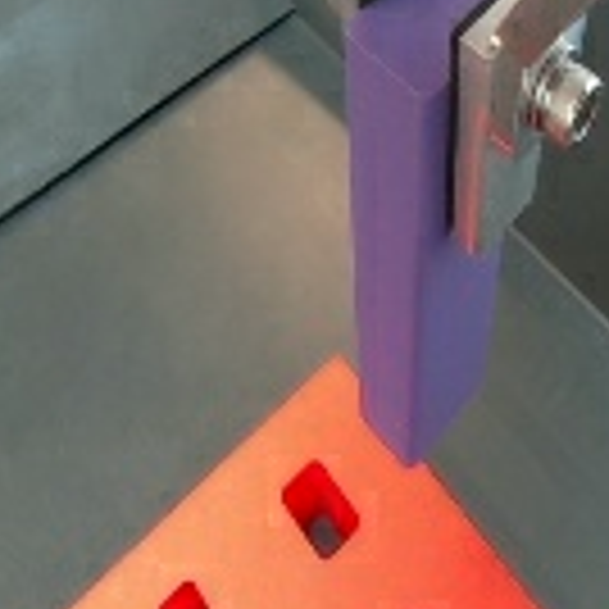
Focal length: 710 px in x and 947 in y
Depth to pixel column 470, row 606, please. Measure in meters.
0.312m
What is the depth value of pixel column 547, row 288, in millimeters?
446mm
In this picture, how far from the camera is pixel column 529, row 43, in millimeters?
109mm
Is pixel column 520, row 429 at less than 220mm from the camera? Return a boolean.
False
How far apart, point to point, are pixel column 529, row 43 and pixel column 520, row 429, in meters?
0.319m
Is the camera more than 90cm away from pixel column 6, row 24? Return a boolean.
False
